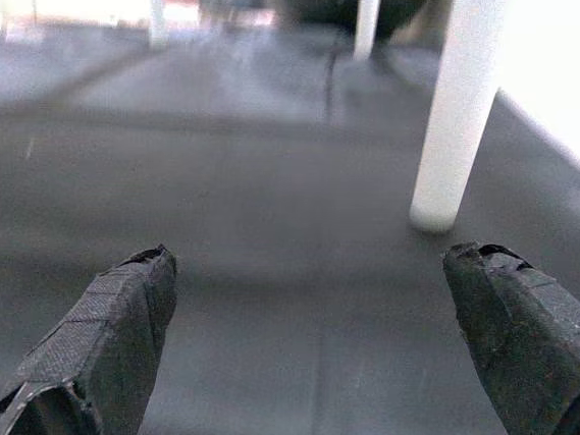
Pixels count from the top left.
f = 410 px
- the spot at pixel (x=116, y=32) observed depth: 893 mm
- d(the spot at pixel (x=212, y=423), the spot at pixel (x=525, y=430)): 139 mm
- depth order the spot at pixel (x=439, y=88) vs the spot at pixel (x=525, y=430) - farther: the spot at pixel (x=439, y=88)
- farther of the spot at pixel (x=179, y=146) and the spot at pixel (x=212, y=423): the spot at pixel (x=179, y=146)
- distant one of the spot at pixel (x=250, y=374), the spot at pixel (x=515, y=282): the spot at pixel (x=250, y=374)
